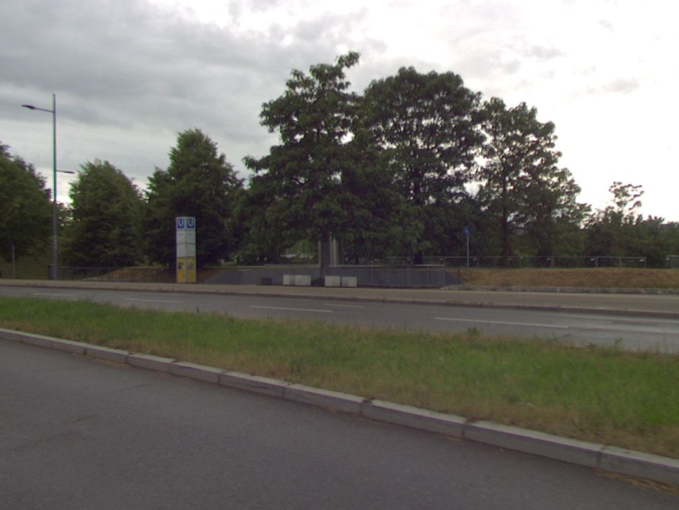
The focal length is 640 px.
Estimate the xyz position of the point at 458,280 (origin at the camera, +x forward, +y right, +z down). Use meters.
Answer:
(34.10, 6.46, 1.31)

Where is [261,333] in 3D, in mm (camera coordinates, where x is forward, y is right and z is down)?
(10458, -1253, 1230)

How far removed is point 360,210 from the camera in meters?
28.9

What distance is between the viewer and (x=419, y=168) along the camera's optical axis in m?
39.7

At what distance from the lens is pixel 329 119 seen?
96.1 feet

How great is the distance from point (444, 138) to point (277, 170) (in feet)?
51.3

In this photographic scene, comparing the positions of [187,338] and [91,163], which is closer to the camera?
[187,338]

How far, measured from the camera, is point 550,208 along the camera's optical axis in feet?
139

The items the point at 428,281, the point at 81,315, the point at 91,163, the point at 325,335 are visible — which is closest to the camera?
the point at 325,335

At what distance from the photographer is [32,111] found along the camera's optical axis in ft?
118

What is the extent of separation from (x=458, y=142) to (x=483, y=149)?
2.63 m

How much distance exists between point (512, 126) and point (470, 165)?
5.03 meters

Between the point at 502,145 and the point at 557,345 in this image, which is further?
the point at 502,145

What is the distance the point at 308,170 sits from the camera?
3015cm

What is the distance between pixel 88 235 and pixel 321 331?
141 ft

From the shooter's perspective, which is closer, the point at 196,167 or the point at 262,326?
the point at 262,326

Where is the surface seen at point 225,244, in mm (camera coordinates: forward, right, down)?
(38677, -6770, -663)

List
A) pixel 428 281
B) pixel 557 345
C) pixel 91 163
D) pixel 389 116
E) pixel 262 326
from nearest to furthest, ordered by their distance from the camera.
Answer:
pixel 557 345 → pixel 262 326 → pixel 428 281 → pixel 389 116 → pixel 91 163

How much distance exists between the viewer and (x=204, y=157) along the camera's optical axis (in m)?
39.7

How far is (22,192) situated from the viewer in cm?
4630

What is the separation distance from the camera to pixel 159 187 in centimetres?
4017

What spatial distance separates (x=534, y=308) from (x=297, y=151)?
1864 centimetres

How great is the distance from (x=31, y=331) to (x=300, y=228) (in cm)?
1912
